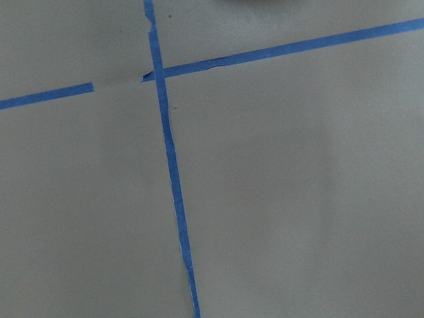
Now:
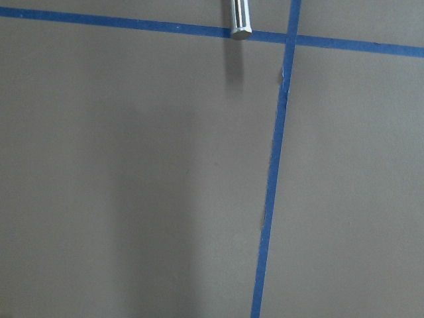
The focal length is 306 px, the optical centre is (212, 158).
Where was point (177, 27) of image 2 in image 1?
out of view
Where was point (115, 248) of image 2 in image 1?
out of view
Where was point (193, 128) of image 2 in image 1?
out of view
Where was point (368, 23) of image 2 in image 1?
out of view
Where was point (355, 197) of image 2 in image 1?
out of view
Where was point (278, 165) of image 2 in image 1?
out of view
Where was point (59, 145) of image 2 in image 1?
[339, 179]
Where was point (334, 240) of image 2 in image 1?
out of view
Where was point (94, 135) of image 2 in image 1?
[376, 157]
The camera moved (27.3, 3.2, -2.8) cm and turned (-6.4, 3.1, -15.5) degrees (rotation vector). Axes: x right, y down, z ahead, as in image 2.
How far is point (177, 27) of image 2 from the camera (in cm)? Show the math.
Same point in image 1: out of view, so can't triangulate
Depth by eye ~ 32.0 cm
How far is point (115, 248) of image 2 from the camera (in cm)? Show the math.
Same point in image 1: out of view, so can't triangulate
Depth by eye ~ 34.7 cm
